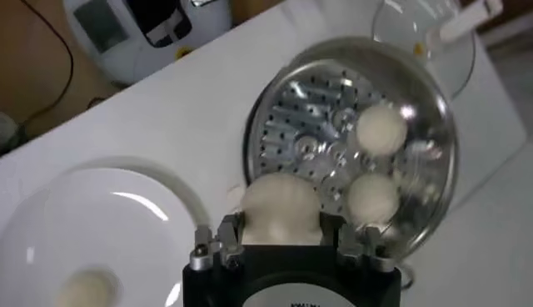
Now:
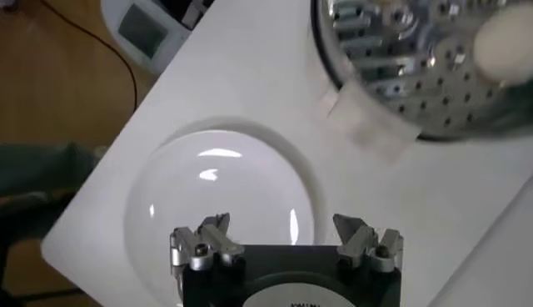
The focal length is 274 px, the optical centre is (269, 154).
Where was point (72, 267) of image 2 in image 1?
out of view
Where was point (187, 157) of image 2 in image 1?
[99, 187]
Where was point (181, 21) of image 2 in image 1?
[145, 33]
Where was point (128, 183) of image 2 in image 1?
[21, 192]
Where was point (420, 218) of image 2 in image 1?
hidden
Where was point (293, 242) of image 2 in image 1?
[172, 293]
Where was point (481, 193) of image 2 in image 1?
hidden
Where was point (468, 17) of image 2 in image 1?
[351, 168]
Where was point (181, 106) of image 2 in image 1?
[111, 137]
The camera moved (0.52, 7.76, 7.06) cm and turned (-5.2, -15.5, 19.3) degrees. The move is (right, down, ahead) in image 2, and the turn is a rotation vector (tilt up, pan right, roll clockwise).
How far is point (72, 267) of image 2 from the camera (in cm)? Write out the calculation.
Same point in image 1: out of view, so can't triangulate
Depth ~ 47.5 cm
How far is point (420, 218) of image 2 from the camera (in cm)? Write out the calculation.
Same point in image 1: hidden, so can't triangulate
Depth ~ 45.4 cm
